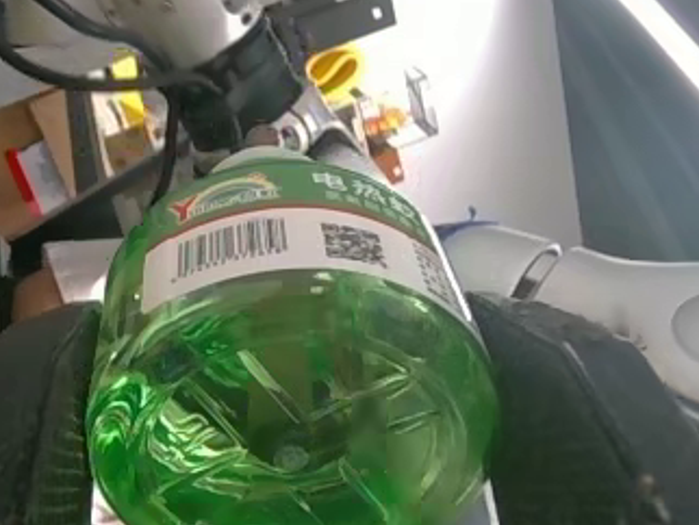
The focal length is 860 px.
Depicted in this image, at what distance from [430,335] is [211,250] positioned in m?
0.022

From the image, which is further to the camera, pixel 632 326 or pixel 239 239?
pixel 632 326

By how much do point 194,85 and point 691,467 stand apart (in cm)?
32.4

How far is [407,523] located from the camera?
0.301ft

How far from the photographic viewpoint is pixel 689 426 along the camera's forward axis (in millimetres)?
74

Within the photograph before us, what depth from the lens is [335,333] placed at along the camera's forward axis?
3.19 inches

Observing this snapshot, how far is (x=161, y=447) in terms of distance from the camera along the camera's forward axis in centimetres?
8.4

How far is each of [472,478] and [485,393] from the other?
1.0 cm

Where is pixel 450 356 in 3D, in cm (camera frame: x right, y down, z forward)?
(0.9, 0.9, 8.3)

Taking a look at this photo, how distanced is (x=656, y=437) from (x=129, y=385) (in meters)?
0.045

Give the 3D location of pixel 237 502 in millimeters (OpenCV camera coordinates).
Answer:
(-12, 25, 89)

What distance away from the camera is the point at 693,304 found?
35.5cm

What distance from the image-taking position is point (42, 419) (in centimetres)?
6.9

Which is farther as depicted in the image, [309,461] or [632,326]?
[632,326]

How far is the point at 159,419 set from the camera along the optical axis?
0.270 feet

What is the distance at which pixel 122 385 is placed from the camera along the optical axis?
7.9 centimetres

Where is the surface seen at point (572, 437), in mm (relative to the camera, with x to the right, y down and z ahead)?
(18, 15, 75)

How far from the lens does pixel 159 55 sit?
0.356m

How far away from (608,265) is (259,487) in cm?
32.3
